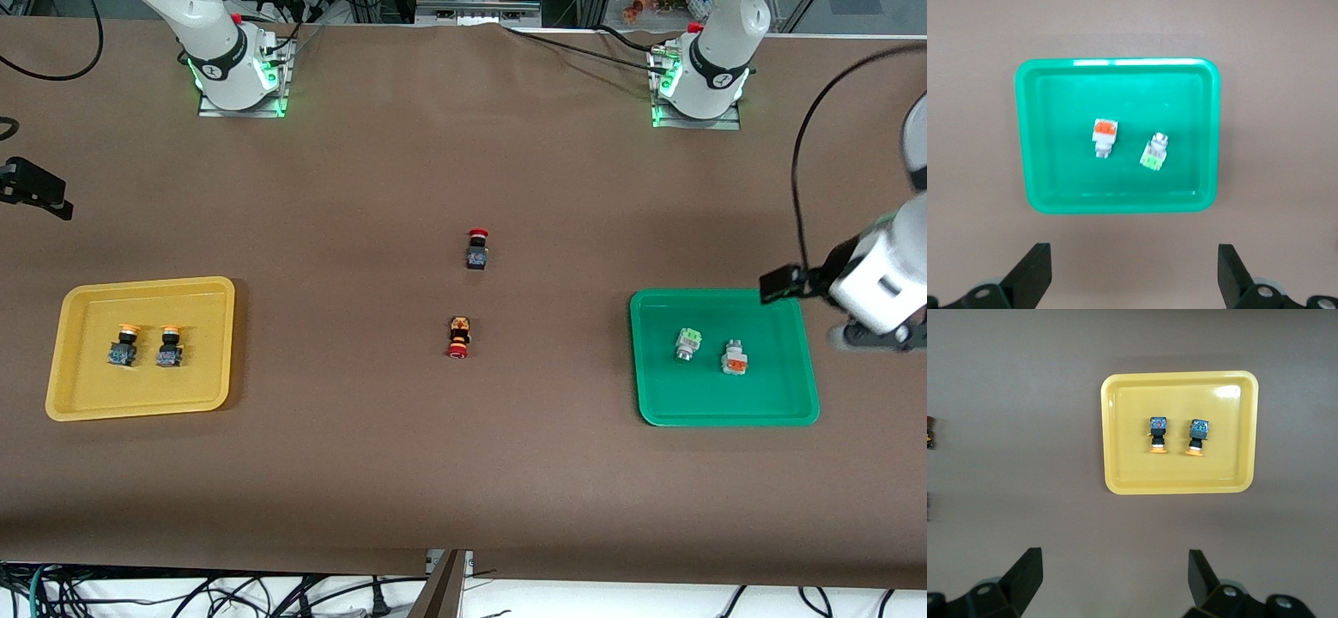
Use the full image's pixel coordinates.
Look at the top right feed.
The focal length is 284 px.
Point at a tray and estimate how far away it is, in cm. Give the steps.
Position in the image: (1034, 133)
Edges: (1019, 137), (1219, 134)
Size in pixels = sqrt((1219 - 1019)^2 + (137 - 134)^2) = 200 px
Actual size: about 33.2 cm
Depth = focal length * actual size / size in pixels = 284 * 33.2 / 200 = 47.1 cm
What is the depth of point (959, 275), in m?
0.55
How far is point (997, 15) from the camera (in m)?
0.46
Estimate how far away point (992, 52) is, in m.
0.47
